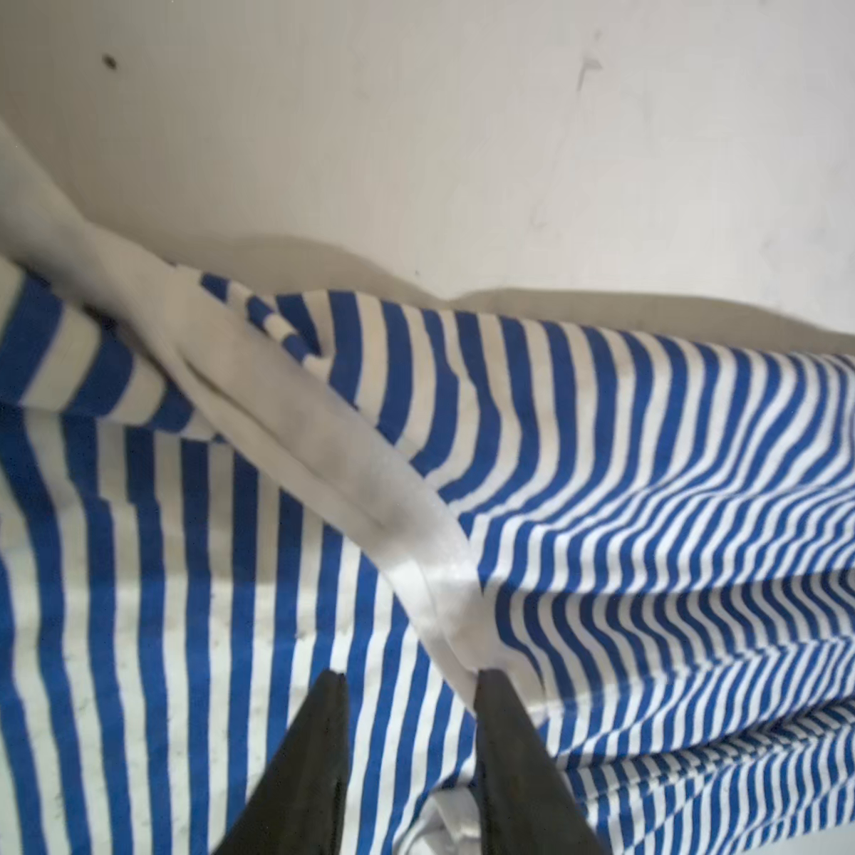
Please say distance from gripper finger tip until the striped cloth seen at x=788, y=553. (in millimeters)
Around 143 mm.
